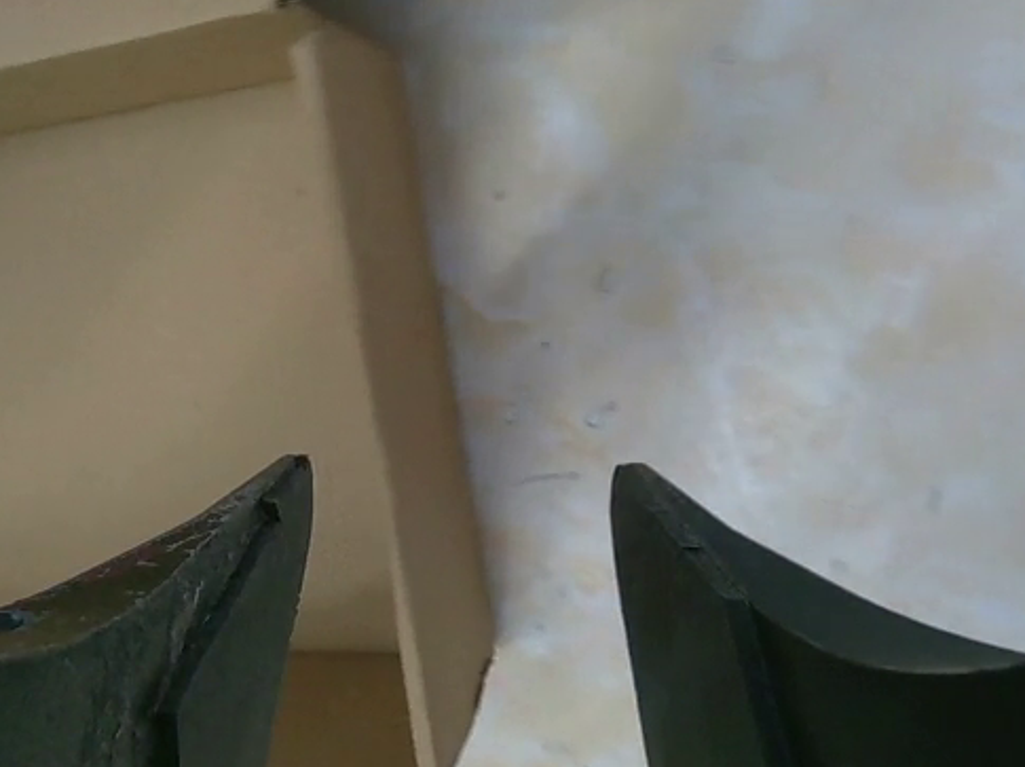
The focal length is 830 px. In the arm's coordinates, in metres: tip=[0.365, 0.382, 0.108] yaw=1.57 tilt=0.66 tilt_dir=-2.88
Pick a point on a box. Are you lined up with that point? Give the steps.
Box: pixel (115, 267)
Spot straight below the gripper: (517, 368)
Gap right in the picture ≈ -0.124 m
Gap up in the picture ≈ 0.025 m
Picture right, in the arm's axes = (cos(yaw), sin(yaw)) = (cos(1.57), sin(1.57)) = (0.001, 1.000)
Picture up, in the arm's axes = (-sin(yaw), cos(yaw)) = (-1.000, 0.001)
Move = gap right * picture right + gap up * picture up = -0.124 * (0.001, 1.000) + 0.025 * (-1.000, 0.001) = (-0.025, -0.124) m
Target = tip + move = (0.365, 0.382) + (-0.025, -0.124) = (0.340, 0.258) m
Distance to move = sqrt((-0.025)^2 + (-0.124)^2) = 0.126 m
Lined up (within 0.02 m)? 0.126 >= 0.02, so no
